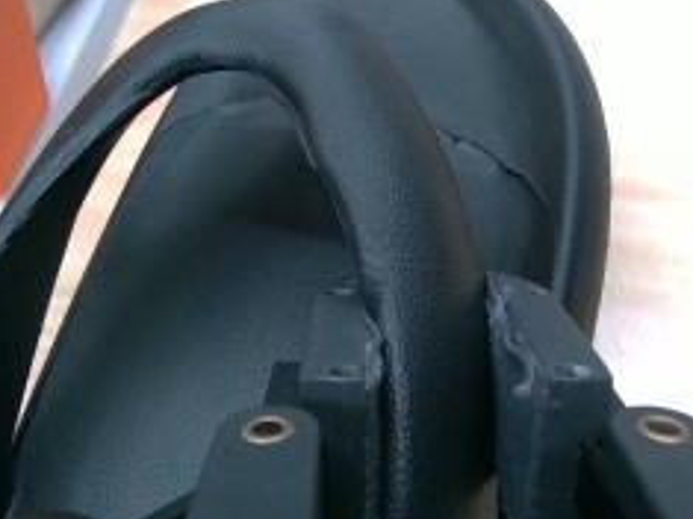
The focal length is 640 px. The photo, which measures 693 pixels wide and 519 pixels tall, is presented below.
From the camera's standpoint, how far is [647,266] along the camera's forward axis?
0.164m

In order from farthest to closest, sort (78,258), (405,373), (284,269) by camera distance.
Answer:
1. (78,258)
2. (284,269)
3. (405,373)

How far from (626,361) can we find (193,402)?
10.3 centimetres

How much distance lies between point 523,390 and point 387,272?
2.3 cm

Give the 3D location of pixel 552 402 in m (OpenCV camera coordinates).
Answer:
(0.023, 0.016, 0.068)

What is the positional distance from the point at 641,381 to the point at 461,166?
0.069 m

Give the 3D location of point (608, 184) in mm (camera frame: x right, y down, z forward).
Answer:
(56, -16, 135)

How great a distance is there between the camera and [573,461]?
7.0 cm

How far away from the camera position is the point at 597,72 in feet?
0.641

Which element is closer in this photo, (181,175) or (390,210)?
(390,210)

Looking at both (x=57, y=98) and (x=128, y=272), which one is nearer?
(x=128, y=272)

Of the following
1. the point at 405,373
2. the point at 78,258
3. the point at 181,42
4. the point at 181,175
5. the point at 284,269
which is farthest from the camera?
the point at 78,258

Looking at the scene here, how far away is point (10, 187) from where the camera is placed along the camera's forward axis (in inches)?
7.85

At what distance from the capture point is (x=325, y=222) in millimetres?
141

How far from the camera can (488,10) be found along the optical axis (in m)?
0.166

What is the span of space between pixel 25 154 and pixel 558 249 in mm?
165

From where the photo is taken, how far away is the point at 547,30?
0.155 meters

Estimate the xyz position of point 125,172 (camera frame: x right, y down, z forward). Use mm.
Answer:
(-71, -28, 212)

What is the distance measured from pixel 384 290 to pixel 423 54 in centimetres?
10.0

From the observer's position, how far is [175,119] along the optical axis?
0.564 ft

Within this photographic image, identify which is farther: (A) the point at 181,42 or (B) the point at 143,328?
(B) the point at 143,328

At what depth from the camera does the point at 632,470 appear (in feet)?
0.198

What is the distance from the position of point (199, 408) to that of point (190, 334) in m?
0.017
